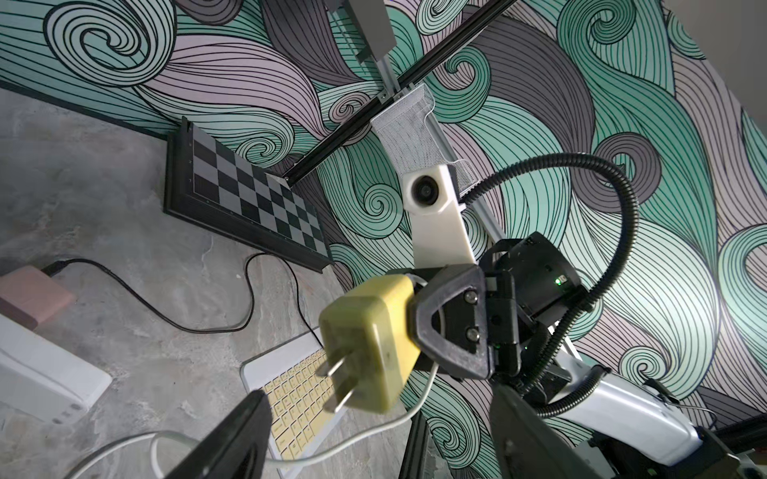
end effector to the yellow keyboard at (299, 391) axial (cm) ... 21.8
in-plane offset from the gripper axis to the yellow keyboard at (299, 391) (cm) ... left: 12.3 and down: 29.7
